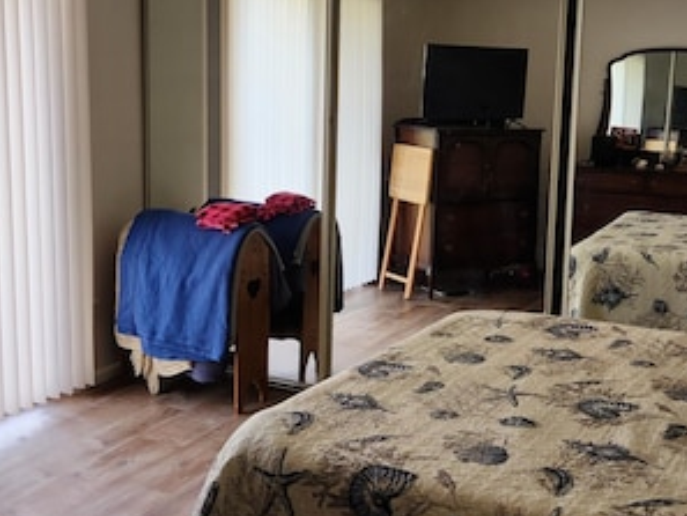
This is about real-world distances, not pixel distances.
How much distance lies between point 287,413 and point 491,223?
207 cm

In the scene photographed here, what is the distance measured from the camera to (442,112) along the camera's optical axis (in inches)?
159

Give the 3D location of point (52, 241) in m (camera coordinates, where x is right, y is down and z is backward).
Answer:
(-1.26, -0.07, -4.11)

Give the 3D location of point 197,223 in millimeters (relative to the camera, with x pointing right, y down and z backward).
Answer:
(-637, -154, -4141)

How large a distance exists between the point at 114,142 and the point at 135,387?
3.74ft

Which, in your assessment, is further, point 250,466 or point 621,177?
point 621,177

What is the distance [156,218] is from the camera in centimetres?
428

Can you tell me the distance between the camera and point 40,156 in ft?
13.1

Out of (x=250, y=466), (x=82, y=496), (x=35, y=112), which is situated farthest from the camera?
(x=35, y=112)

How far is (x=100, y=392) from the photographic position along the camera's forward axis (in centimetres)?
434

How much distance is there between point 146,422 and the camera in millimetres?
3997

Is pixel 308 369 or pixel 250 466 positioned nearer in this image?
pixel 250 466

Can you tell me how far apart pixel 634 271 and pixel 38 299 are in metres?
2.45

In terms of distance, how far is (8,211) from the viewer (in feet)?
12.7

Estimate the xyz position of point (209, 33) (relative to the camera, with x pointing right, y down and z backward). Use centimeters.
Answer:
(-62, -103, -431)

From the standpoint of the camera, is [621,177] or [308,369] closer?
[621,177]

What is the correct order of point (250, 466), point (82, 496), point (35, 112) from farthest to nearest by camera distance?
point (35, 112)
point (82, 496)
point (250, 466)

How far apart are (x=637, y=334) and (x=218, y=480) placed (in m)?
1.42

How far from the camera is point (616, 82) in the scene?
11.9 ft

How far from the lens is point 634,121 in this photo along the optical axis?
11.9 ft

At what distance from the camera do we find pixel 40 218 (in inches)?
159

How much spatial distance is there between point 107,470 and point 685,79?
102 inches

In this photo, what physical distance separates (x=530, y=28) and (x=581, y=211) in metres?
0.75
